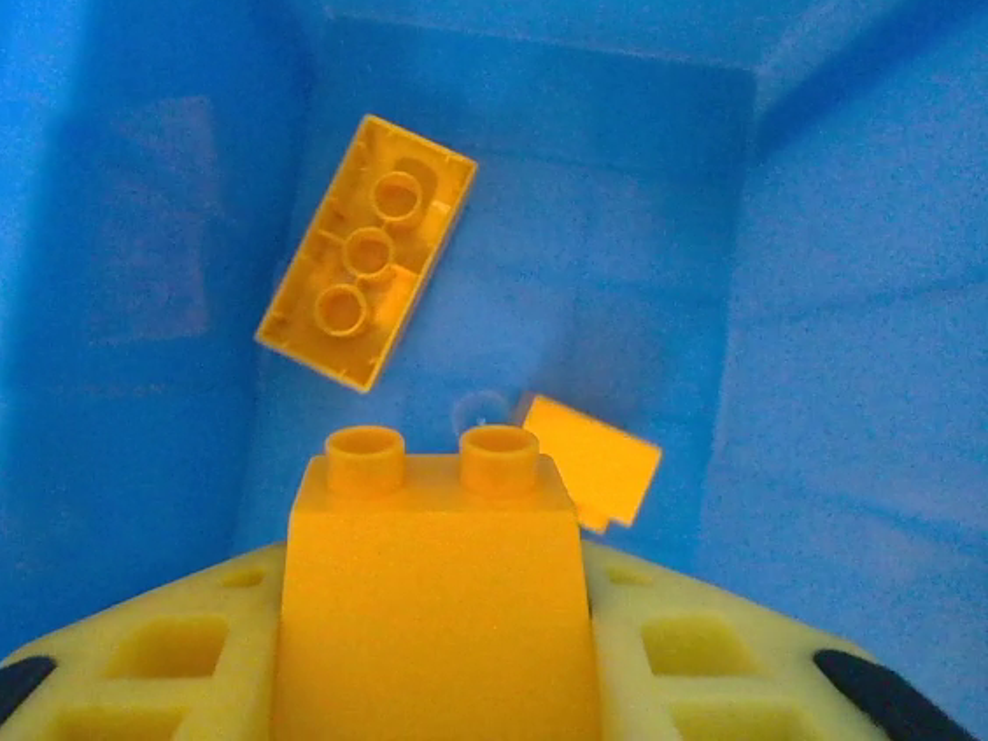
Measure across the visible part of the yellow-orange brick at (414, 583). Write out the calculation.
Real span: about 3.0 cm
Edge pixels: (282, 583), (587, 583)
Span in pixels = 587 - 282 = 305 px
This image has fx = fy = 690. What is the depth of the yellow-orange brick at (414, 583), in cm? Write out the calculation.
Depth = focal length * real span / span in pixels = 690 * 3.0 / 305 = 6.8 cm
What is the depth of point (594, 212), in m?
0.19
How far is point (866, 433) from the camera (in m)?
0.12
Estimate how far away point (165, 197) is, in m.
0.12
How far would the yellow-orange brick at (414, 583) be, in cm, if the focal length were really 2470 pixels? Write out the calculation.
Depth = focal length * real span / span in pixels = 2470 * 3.0 / 305 = 24.3 cm
